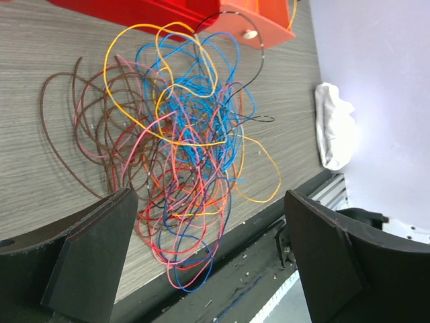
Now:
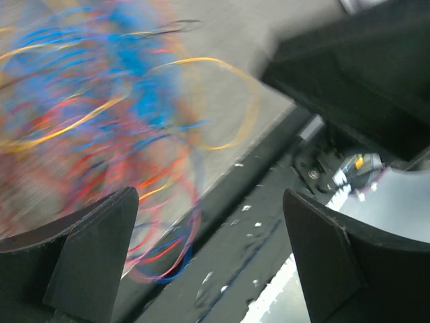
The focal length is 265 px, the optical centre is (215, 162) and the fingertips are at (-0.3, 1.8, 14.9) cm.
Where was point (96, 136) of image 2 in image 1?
[191, 158]
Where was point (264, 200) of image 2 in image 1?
[255, 256]
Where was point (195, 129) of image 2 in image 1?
[237, 183]
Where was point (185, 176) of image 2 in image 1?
[223, 212]
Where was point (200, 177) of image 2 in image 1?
[229, 218]
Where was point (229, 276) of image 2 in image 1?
[220, 310]
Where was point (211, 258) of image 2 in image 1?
[215, 287]
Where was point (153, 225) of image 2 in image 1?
[198, 240]
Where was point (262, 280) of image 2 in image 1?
[240, 322]
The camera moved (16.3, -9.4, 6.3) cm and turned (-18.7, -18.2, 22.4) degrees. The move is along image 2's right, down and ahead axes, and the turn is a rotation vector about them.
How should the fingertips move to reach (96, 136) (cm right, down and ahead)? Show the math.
Match in image 1: (191, 158)
Lens distortion: small
Without the rotation = (191, 158) rotated by (18.7, 18.2, -22.4) degrees = (258, 62)
Shift in x = 258 - 96 = 162 px
Pixels from centre = 258 - 215 = 43 px
Depth = (focal length · move right - pixels from centre · move ahead) / shift = (265 · 16.3 - 43 · 6.3) / 162 = (4319.5 - 270.9) / 162 = 4048.6 / 162 = 25.0 cm
Right of the camera ≈ -11.4 cm
Down from the camera ≈ -2.5 cm
Offset = (right, down, depth) - fingertips = (-11.4, -2.5, 25.0) - (-0.3, 1.8, 14.9) = (-11.1, -4.3, 10.1) cm
Between the fingers? no
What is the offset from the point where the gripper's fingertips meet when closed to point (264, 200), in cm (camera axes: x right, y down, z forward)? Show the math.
Match in image 1: (255, 256)
Lens distortion: small
Without the rotation = (255, 256) rotated by (18.7, 18.2, -22.4) degrees = (362, 132)
Shift in x = 362 - 264 = 98 px
Pixels from centre = 362 - 215 = 147 px
Depth = (focal length · move right - pixels from centre · move ahead) / shift = (265 · 16.3 - 147 · 6.3) / 98 = (4319.5 - 926.1) / 98 = 3393.4 / 98 = 34.6 cm
Right of the camera = (x - centre x) · depth / focal length = (264 - 215) · 34.6 / 265 = 6.4 cm
Down from the camera = (y - centre y) · depth / focal length = (200 - 162) · 34.6 / 265 = 5.0 cm
Offset = (right, down, depth) - fingertips = (6.4, 5.0, 34.6) - (-0.3, 1.8, 14.9) = (6.7, 3.2, 19.7) cm
Between the fingers? no
